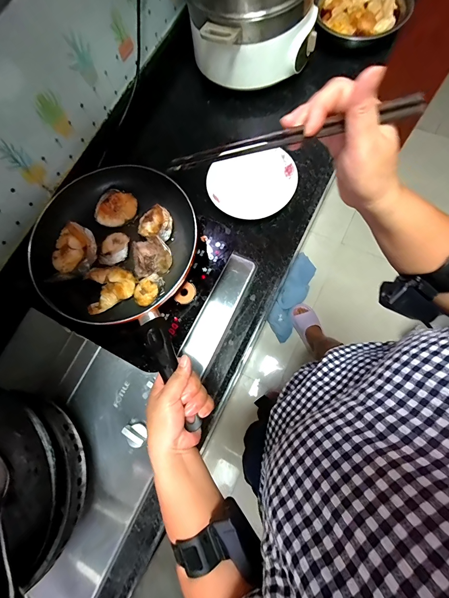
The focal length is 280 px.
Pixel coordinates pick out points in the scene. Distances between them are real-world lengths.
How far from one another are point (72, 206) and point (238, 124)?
470 mm

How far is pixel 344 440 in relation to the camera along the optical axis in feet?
0.76

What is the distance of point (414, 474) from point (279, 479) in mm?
106

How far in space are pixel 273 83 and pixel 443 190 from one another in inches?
50.76

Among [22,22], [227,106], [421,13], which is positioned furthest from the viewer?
[421,13]

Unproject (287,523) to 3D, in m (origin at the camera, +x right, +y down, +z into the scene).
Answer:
(0.047, 0.167, 0.211)

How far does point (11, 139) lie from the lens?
1.749 ft

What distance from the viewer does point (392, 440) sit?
212 mm

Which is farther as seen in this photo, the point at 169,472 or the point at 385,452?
the point at 169,472

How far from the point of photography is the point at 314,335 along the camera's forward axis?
4.113ft

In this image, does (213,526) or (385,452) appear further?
(213,526)

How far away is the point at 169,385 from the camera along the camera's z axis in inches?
13.67

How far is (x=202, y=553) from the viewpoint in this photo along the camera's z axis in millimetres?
298

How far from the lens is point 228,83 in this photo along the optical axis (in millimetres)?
673

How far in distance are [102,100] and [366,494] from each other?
852mm

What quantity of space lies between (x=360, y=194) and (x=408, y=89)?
1441 mm

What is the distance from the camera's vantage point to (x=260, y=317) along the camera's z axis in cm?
57.1

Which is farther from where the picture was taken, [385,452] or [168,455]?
[168,455]

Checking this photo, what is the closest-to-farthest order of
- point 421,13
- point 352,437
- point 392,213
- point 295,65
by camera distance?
point 352,437 < point 392,213 < point 295,65 < point 421,13

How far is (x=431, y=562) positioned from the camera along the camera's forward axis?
148mm

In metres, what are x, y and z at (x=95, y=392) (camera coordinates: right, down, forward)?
(-0.255, 0.185, 0.563)

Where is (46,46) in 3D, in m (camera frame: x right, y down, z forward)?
(-0.324, -0.461, 0.517)

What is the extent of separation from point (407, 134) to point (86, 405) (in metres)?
1.80
